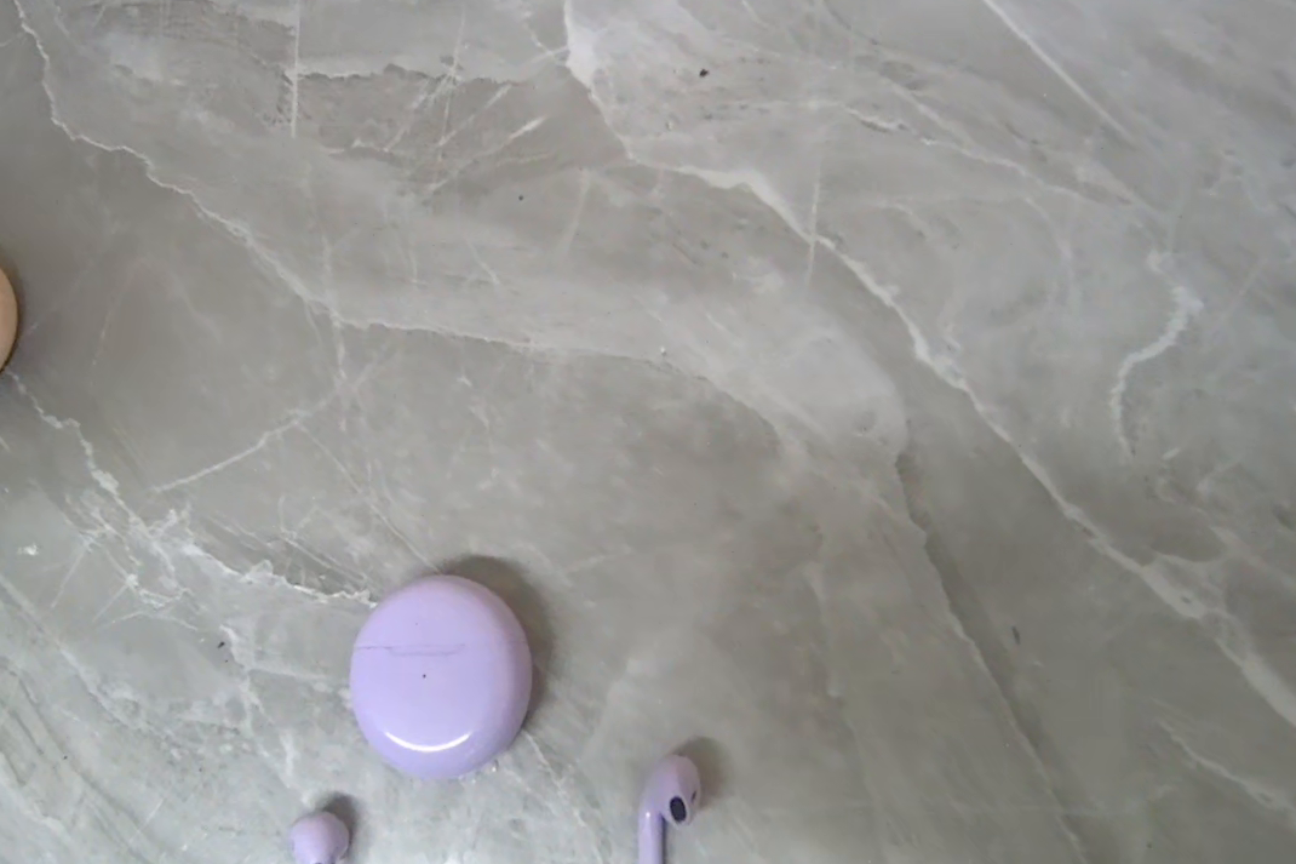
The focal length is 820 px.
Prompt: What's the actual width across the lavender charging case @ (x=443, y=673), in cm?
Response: 4.8 cm

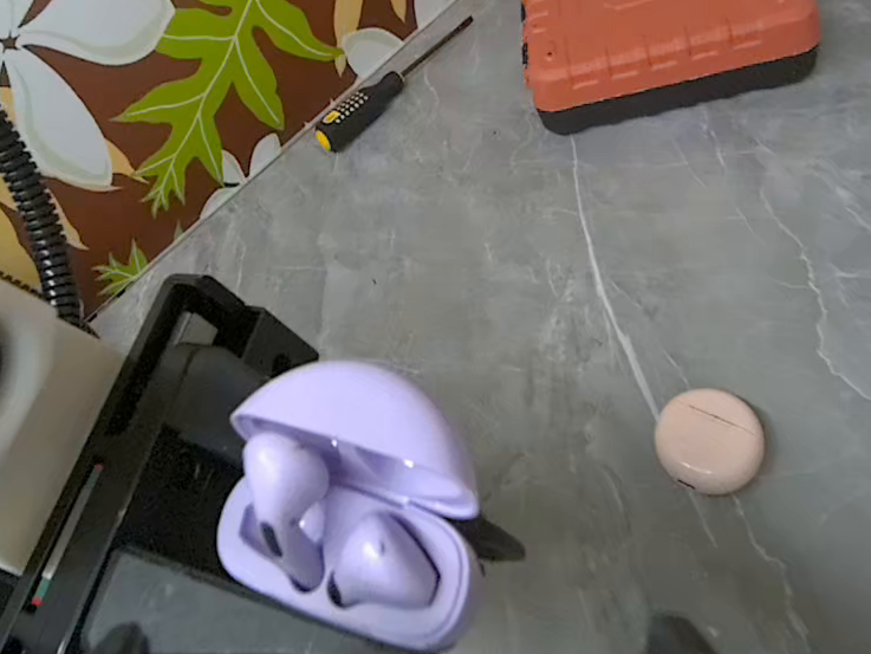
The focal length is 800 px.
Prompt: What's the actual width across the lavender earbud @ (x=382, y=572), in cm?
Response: 1.7 cm

